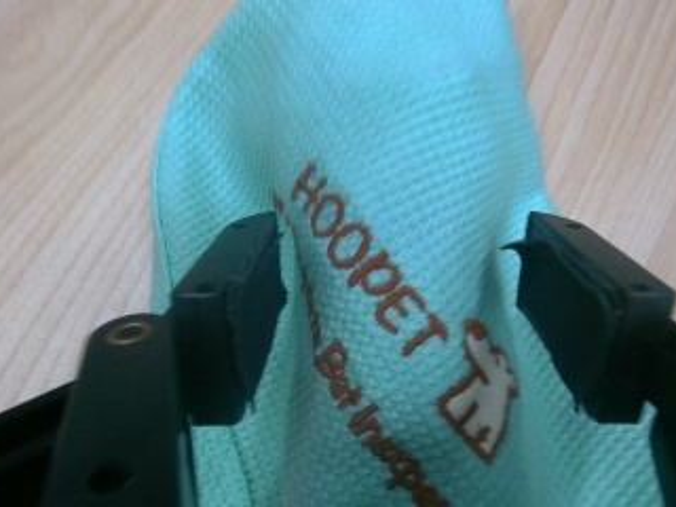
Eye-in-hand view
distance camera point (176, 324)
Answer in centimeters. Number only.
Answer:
7
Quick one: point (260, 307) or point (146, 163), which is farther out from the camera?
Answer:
point (146, 163)
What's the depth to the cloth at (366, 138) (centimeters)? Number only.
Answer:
10
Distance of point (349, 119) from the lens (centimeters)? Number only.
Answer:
10
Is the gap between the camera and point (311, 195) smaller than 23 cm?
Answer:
Yes.
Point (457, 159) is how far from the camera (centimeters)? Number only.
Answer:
10
